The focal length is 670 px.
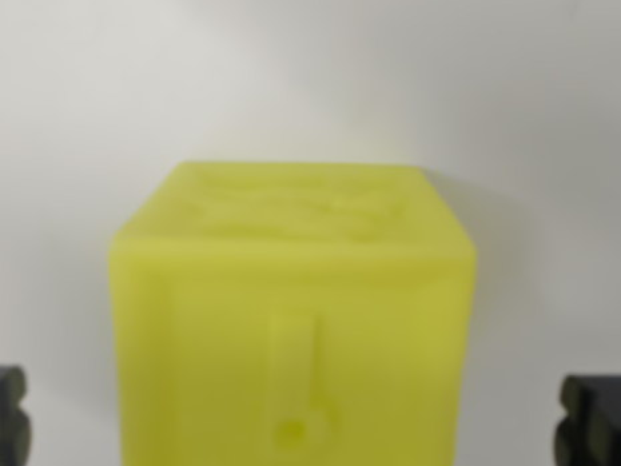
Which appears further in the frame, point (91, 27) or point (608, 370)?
point (608, 370)

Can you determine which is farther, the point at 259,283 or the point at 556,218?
the point at 556,218

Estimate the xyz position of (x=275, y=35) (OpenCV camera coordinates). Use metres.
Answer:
(-0.007, -0.041, 0.140)

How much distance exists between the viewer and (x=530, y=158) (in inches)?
5.85

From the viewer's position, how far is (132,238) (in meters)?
0.102

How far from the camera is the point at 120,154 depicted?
14.7 cm

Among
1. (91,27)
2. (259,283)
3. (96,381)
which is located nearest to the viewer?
(259,283)

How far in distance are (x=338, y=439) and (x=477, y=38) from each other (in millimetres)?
85

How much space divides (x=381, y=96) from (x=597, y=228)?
57mm

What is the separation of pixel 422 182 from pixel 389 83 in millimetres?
23

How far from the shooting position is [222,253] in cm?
10.1

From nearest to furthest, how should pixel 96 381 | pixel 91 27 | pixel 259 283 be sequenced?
pixel 259 283, pixel 91 27, pixel 96 381

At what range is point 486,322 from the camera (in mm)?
160

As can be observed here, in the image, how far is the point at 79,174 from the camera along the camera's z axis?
5.84 inches

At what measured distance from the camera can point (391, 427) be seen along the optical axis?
11.1cm

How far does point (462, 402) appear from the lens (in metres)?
0.166

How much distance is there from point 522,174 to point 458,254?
57mm

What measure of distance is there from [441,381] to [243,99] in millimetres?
72

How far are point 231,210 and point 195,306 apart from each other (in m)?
0.019

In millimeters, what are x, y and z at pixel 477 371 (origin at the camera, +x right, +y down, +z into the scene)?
(40, 33, 164)

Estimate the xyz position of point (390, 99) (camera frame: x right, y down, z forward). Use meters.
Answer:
(0.017, -0.029, 0.144)

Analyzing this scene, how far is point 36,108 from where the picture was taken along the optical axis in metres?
0.144

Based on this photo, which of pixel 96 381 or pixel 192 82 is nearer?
pixel 192 82
